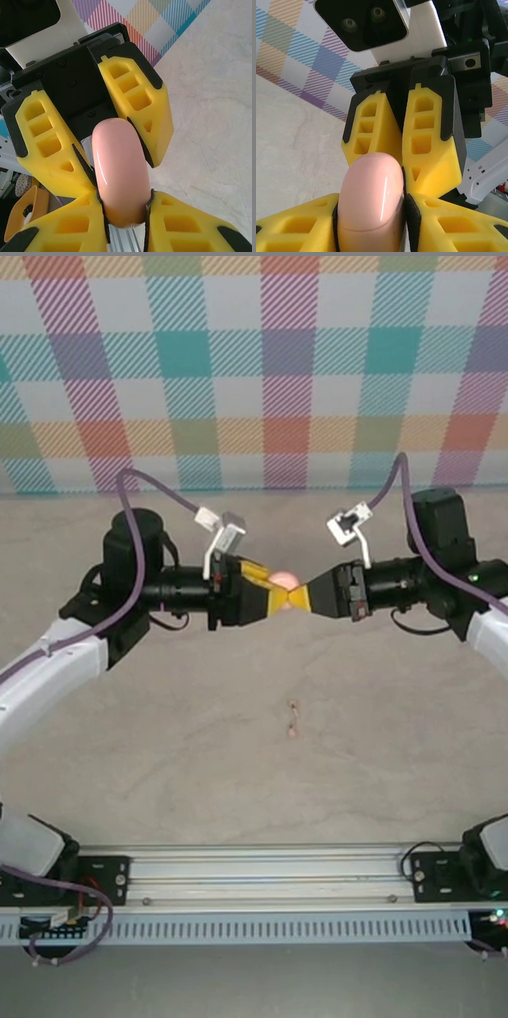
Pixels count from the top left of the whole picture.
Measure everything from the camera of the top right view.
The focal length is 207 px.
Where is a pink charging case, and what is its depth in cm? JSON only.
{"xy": [368, 184], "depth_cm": 6.9}
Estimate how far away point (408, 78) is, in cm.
14.0
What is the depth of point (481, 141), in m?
0.753
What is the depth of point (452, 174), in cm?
10.1
